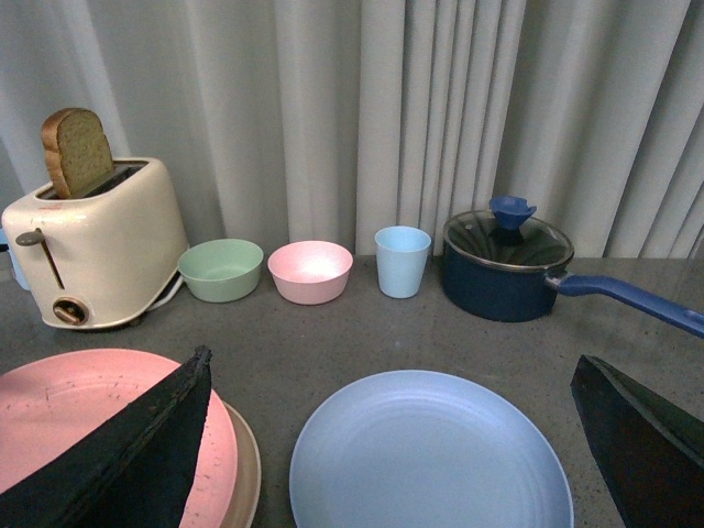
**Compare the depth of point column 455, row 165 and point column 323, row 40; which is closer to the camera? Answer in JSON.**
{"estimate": "point column 323, row 40"}

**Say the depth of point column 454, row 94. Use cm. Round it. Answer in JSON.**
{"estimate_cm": 58}

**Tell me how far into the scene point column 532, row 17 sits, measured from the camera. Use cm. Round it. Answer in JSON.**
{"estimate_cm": 56}

